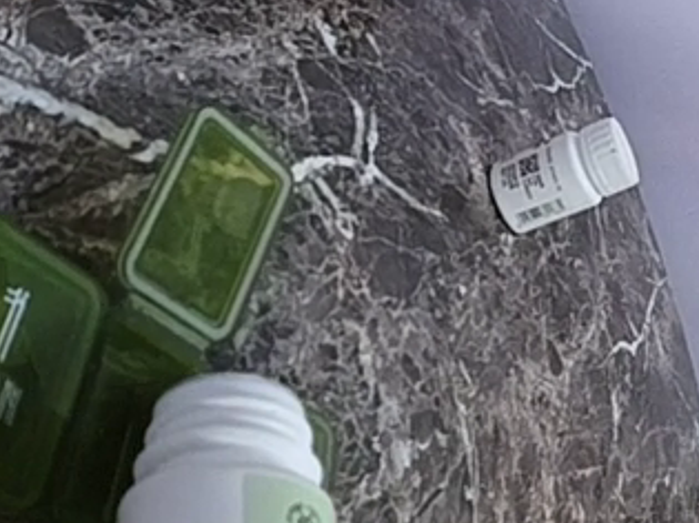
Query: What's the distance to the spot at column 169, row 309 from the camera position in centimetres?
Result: approx. 13.1 cm
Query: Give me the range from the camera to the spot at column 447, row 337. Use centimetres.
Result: approx. 25.3 cm
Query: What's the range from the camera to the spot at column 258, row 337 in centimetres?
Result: approx. 17.9 cm
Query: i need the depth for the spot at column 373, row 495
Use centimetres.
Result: approx. 19.7 cm
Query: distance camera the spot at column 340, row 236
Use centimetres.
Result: approx. 21.9 cm
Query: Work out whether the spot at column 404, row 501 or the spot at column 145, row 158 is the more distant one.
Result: the spot at column 404, row 501
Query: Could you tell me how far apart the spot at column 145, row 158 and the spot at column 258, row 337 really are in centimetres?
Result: approx. 5.0 cm
